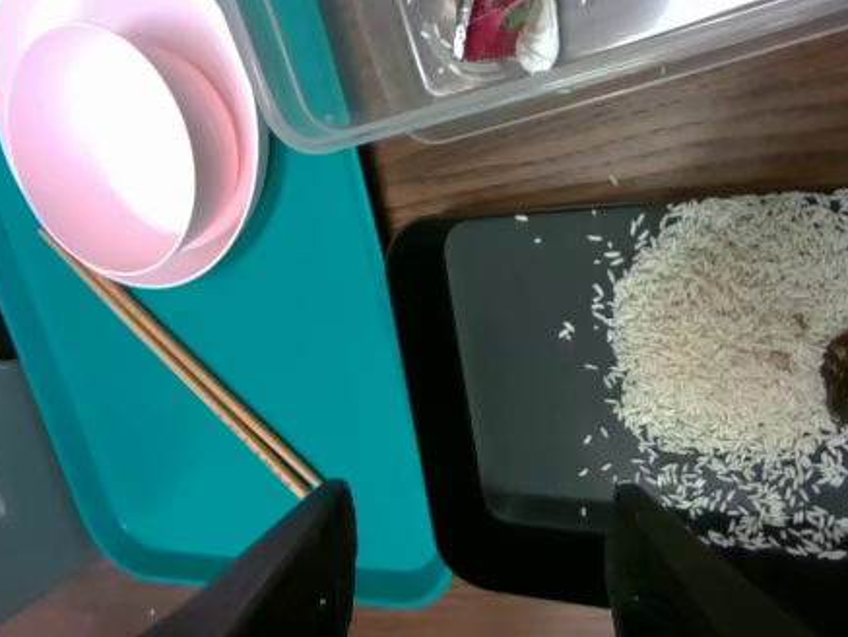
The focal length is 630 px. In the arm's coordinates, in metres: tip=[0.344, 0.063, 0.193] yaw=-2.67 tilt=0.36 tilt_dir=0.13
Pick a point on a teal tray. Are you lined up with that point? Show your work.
Teal tray: at (282, 317)
Going straight down, the gripper lands at: (632, 236)
Offset right in the picture ≈ -0.188 m
Offset up in the picture ≈ -0.063 m
Picture right, in the arm's axes = (cos(yaw), sin(yaw)) = (cos(-2.67), sin(-2.67)) = (-0.891, -0.454)
Picture up, in the arm's axes = (-sin(yaw), cos(yaw)) = (0.454, -0.891)
Move = offset right · picture right + offset up · picture up = -0.188 · (-0.891, -0.454) + (-0.063) · (0.454, -0.891) = (0.139, 0.141) m
Target = tip + move = (0.344, 0.063) + (0.139, 0.141) = (0.483, 0.204) m
Distance to move = √(0.139² + 0.141²) = 0.198 m
Lined up (within 0.02 m)? 0.198 ≥ 0.02, so no
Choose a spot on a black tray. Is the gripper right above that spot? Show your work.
Black tray: at (519, 542)
Going straight down, the gripper lands at: (632, 236)
Offset right in the picture ≈ -0.044 m
Offset up in the picture ≈ -0.168 m
Picture right, in the arm's axes = (cos(yaw), sin(yaw)) = (cos(-2.67), sin(-2.67)) = (-0.891, -0.454)
Picture up, in the arm's axes = (-sin(yaw), cos(yaw)) = (0.454, -0.891)
Move = offset right · picture right + offset up · picture up = -0.044 · (-0.891, -0.454) + (-0.168) · (0.454, -0.891) = (-0.037, 0.170) m
Target = tip + move = (0.344, 0.063) + (-0.037, 0.170) = (0.307, 0.233) m
Distance to move = √((-0.037)² + 0.170²) = 0.174 m
Lined up (within 0.02 m)? 0.174 ≥ 0.02, so no
